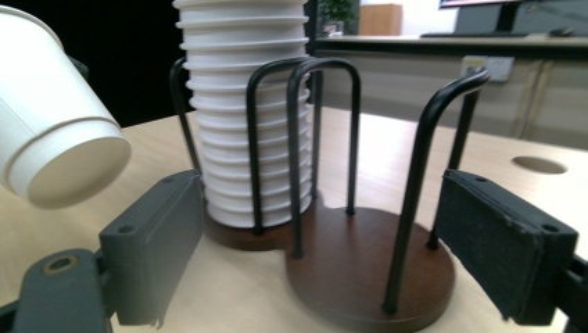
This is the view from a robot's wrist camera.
The surface at x=261, y=314 lies at a distance from the surface at x=297, y=82 of about 13.0cm.
Of the surface at x=541, y=54 and the surface at x=261, y=314, the one sitting further away is the surface at x=541, y=54.
distance from the surface at x=541, y=54 to the surface at x=294, y=100 is roughly 129.8cm
The surface at x=501, y=78 lies at roughly 117.0cm from the camera.
Of the surface at x=352, y=169 and the surface at x=294, y=100, the more remote from the camera is the surface at x=352, y=169.
Between the surface at x=100, y=308 and the surface at x=297, y=82, the lens is nearest to the surface at x=100, y=308.
